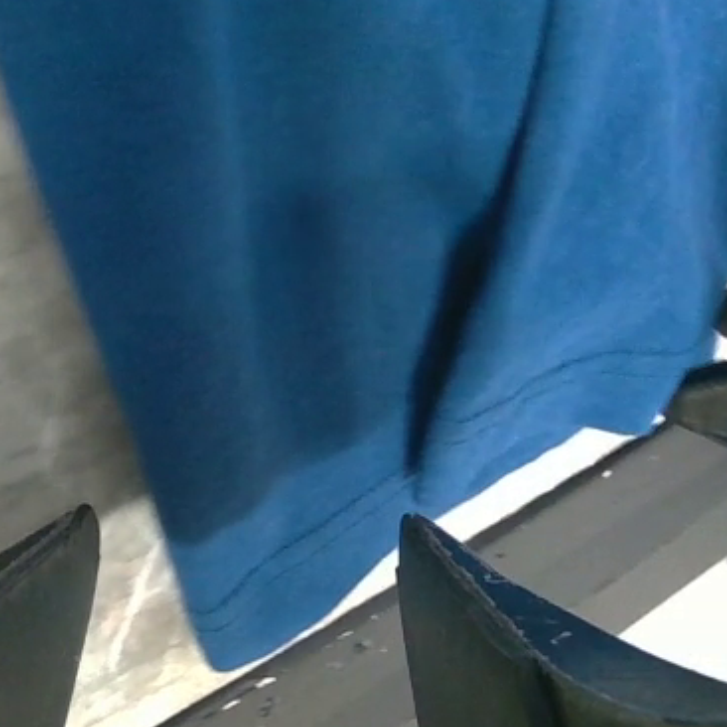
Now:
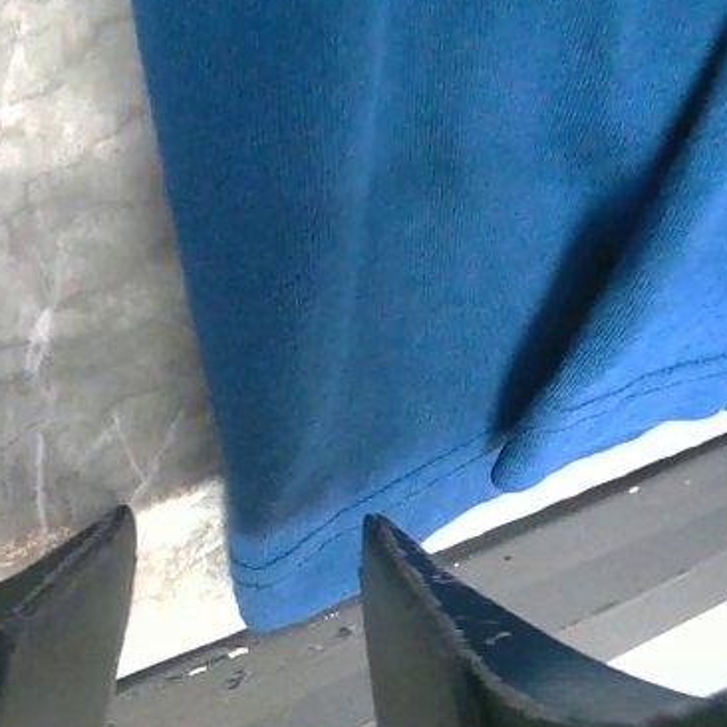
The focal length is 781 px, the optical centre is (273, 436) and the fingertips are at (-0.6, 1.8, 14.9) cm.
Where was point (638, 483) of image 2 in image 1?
[609, 467]
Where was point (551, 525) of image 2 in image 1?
[534, 519]
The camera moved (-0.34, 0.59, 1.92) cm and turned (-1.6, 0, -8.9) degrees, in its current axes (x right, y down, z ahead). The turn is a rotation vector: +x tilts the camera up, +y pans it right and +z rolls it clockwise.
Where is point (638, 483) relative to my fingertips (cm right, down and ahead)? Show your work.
In image 1: (609, 467)
Lens distortion: small
Without the rotation = (609, 467) rotated by (1.6, 0, 8.9) degrees = (601, 497)
Parallax in x = 601 - 638 = -37 px
Pixels from centre = 601 - 273 = 328 px
Depth = (focal length · move right - pixels from centre · move ahead) / parallax = (781 · (-0.34) - 328 · 1.92) / (-37) = (-265.54 - 629.76) / (-37) = -895.3 / (-37) = 24.2 cm
Right of the camera = (x - centre x) · depth / focal length = (638 - 273) · 24.2 / 781 = 11.3 cm
Down from the camera = (y - centre y) · depth / focal length = (483 - 436) · 24.2 / 781 = 1.5 cm
Offset = (right, down, depth) - fingertips = (11.3, 1.5, 24.2) - (-0.6, 1.8, 14.9) = (11.9, -0.3, 9.3) cm
Between the fingers? no
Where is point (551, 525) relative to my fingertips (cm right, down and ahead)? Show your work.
In image 1: (534, 519)
Lens distortion: small
Without the rotation = (534, 519) rotated by (1.6, 0, 8.9) degrees = (519, 536)
Parallax in x = 519 - 551 = -32 px
Pixels from centre = 519 - 273 = 246 px
Depth = (focal length · move right - pixels from centre · move ahead) / parallax = (781 · (-0.34) - 246 · 1.92) / (-32) = (-265.54 - 472.32) / (-32) = -737.86 / (-32) = 23.1 cm
Right of the camera = (x - centre x) · depth / focal length = (551 - 273) · 23.1 / 781 = 8.2 cm
Down from the camera = (y - centre y) · depth / focal length = (525 - 436) · 23.1 / 781 = 2.6 cm
Offset = (right, down, depth) - fingertips = (8.2, 2.6, 23.1) - (-0.6, 1.8, 14.9) = (8.8, 0.8, 8.2) cm
Between the fingers? no
